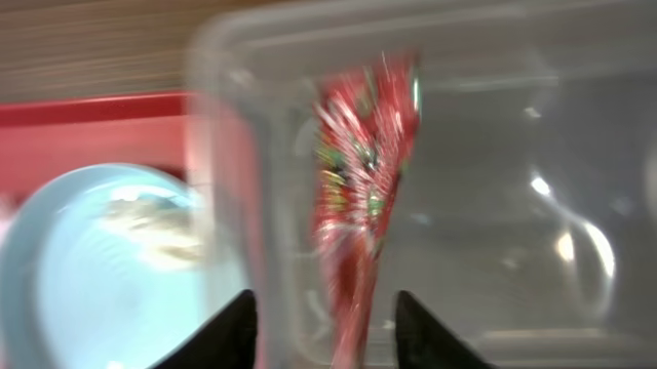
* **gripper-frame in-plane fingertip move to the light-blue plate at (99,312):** 16.5 cm to the left and 11.3 cm down
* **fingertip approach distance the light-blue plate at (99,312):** 10.6 cm
